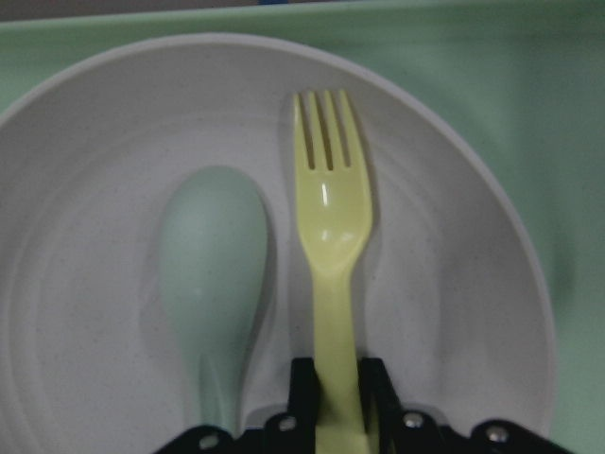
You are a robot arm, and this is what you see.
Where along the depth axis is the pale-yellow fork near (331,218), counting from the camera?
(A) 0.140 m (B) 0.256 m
A
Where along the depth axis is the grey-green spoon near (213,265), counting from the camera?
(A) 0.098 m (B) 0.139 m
B
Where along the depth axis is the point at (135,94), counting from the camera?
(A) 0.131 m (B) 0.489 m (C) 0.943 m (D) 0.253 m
A
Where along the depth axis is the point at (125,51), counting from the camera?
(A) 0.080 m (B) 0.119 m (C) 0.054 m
B
